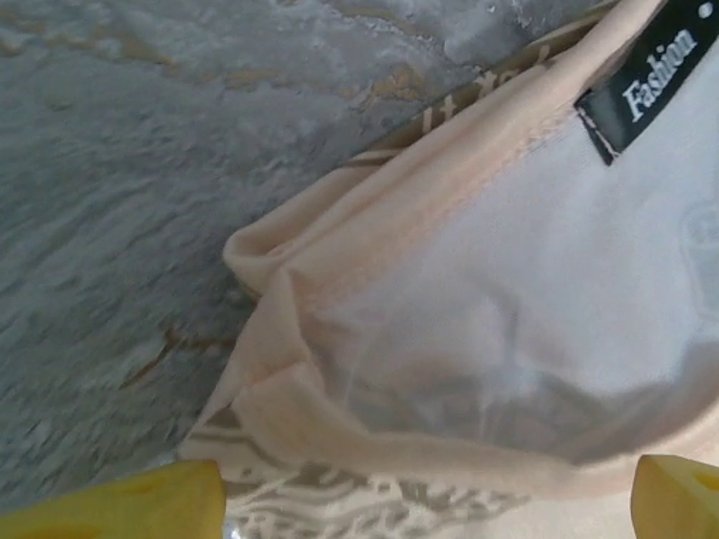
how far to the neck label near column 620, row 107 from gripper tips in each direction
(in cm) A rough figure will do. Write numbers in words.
four centimetres right, five centimetres up, five centimetres forward
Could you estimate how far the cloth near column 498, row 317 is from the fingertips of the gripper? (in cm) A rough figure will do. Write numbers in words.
three centimetres
